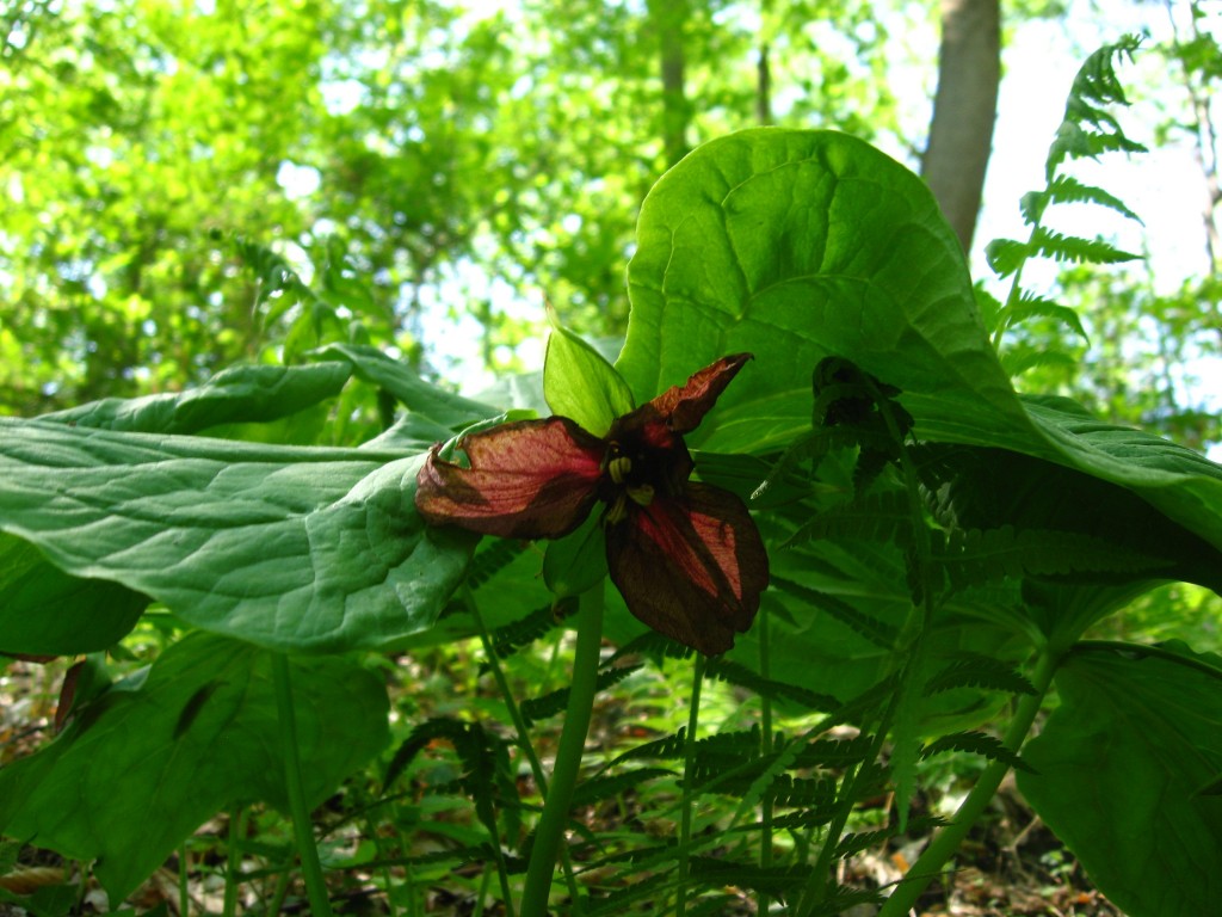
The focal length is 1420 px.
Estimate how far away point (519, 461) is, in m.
0.254
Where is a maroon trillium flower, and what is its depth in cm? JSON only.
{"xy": [641, 500], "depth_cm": 25.8}
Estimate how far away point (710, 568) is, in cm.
25.9
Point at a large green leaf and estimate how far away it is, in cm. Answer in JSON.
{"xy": [802, 284], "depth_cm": 26.8}
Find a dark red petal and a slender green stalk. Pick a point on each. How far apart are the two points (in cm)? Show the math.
Dark red petal: pixel (516, 480), depth ≈ 25.5 cm
Slender green stalk: pixel (522, 744), depth ≈ 30.5 cm
Offset in the image plane ≈ 5.7 cm
Depth offset = 30.5 - 25.5 = 5.0 cm
Distance = √(offset in the image plane² + depth offset²) = √(5.7² + 5.0²) = 7.6 cm
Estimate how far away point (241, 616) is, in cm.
22.0
